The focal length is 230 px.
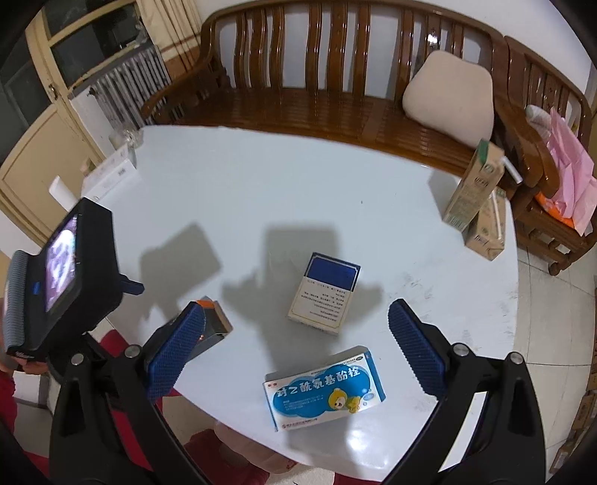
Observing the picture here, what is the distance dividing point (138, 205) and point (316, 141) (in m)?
0.390

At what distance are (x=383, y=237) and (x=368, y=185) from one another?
97mm

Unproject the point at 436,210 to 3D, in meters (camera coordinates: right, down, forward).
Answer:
(0.212, -0.044, 0.308)

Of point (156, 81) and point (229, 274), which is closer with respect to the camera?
point (229, 274)

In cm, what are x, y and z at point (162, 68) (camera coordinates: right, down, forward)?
(-79.1, -98.9, 86.8)

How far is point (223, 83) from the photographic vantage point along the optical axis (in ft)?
3.945

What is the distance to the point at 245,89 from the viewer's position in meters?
1.164

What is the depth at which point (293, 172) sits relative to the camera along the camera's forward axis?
378mm

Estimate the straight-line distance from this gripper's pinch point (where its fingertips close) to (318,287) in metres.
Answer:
0.124

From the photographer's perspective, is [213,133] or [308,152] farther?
[213,133]

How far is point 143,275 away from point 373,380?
0.354 meters

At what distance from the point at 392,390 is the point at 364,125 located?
895mm

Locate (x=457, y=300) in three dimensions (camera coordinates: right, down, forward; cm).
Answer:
(20.3, 7.8, 23.6)

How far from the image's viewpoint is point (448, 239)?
0.920 ft

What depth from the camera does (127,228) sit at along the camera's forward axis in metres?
0.363

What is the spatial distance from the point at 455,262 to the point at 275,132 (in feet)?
2.643

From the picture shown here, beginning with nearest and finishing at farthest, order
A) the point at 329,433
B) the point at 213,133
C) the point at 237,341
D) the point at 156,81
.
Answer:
the point at 329,433 → the point at 237,341 → the point at 213,133 → the point at 156,81

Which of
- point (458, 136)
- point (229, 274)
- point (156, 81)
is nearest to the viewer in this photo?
point (229, 274)

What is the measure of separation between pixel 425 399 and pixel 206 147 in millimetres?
585

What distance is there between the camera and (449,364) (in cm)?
6.1

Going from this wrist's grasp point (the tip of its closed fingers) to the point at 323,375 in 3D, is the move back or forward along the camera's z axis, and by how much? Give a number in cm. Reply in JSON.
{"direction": "forward", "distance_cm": 7.0}

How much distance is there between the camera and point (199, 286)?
0.946ft

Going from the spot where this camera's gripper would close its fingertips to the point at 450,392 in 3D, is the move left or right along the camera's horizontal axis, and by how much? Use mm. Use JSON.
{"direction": "right", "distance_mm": 45}

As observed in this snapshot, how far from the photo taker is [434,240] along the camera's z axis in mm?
283

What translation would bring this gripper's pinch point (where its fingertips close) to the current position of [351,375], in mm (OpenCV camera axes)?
(51, 98, 66)

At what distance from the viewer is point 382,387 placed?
192 millimetres
